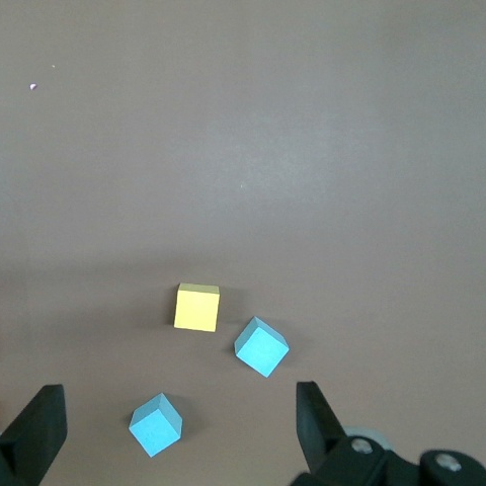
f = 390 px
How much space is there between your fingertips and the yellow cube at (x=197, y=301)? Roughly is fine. 43 centimeters.
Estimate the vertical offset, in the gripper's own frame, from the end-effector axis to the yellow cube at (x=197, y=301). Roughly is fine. Down 7 centimeters.
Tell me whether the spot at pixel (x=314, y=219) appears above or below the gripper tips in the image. Above.
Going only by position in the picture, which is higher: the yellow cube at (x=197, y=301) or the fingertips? The yellow cube at (x=197, y=301).
